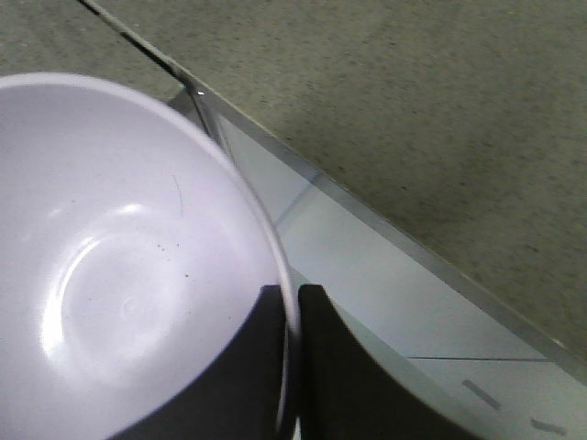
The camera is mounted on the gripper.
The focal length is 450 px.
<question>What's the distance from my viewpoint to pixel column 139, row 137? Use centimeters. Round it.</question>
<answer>13 centimeters</answer>
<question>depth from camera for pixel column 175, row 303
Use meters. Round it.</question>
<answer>0.15 meters</answer>
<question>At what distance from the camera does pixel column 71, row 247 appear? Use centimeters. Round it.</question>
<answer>16 centimeters</answer>
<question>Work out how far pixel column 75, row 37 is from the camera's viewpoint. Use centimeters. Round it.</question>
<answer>41 centimeters</answer>
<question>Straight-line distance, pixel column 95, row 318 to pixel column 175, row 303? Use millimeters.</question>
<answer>28 millimeters</answer>
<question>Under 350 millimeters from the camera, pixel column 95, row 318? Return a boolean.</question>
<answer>true</answer>
